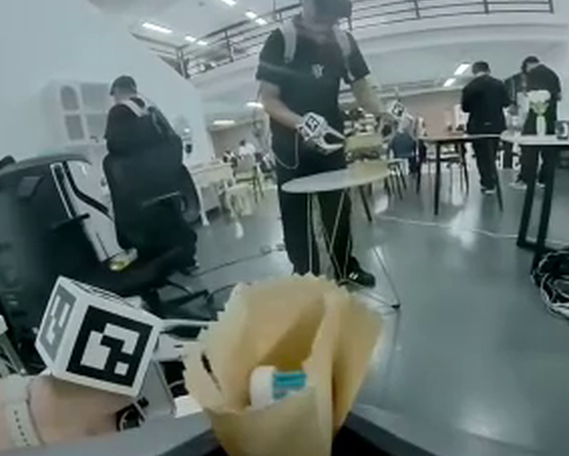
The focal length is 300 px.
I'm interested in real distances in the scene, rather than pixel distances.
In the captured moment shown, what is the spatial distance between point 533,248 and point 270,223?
8.798ft

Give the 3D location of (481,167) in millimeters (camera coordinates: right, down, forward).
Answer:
(2342, -759, 3223)

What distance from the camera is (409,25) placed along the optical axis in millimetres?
4907

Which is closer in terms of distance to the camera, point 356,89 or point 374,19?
point 356,89

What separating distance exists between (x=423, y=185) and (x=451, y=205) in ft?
4.082

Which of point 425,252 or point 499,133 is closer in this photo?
point 425,252

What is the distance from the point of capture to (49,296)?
1.298 meters

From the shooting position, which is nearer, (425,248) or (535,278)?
(535,278)

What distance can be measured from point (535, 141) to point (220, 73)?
6.761m

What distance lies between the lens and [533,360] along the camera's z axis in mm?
897

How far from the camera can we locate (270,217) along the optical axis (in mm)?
3877

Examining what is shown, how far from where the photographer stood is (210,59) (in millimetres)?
6958

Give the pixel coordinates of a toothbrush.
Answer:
(280, 382)

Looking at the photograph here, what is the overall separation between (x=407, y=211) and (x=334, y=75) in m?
2.151

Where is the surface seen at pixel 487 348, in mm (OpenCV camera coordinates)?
(829, 486, 1035)

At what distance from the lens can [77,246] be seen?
4.797ft

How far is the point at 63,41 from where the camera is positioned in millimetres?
2495

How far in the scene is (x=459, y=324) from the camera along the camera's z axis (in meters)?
1.224
